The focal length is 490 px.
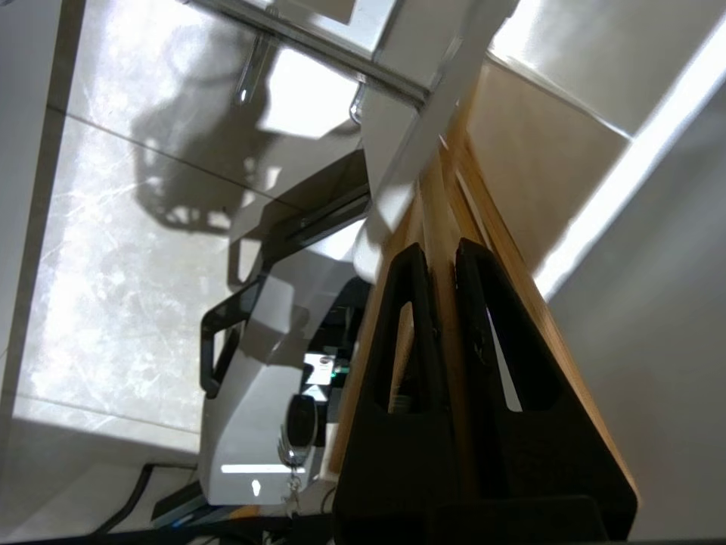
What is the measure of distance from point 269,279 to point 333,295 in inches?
3.08

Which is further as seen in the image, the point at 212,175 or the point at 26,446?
the point at 26,446

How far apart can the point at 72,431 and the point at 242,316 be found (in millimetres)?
686

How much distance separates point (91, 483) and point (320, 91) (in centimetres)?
105.6

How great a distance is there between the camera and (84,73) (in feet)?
2.171

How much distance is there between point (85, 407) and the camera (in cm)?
102.3

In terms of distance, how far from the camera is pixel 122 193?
761 millimetres

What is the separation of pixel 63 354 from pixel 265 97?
24.46 inches

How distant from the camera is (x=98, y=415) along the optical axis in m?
1.042

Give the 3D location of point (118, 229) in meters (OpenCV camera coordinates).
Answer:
(-0.386, -0.067, 0.795)

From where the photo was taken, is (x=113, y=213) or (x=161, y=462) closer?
(x=113, y=213)

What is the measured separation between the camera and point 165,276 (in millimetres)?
856

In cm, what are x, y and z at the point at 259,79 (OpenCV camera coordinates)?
(-14.3, -26.7, 68.7)

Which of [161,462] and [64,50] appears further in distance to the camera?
[161,462]

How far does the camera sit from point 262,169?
2.486ft

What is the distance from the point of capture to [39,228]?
0.771 meters

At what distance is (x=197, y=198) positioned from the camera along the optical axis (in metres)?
0.775
